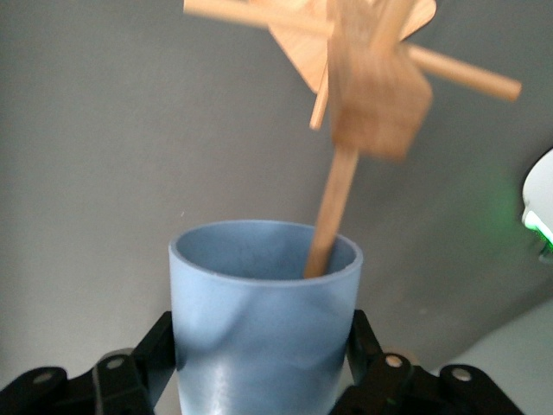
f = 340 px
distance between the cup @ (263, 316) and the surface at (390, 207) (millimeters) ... 486
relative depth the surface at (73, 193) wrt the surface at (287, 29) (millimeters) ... 205
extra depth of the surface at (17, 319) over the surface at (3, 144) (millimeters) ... 348
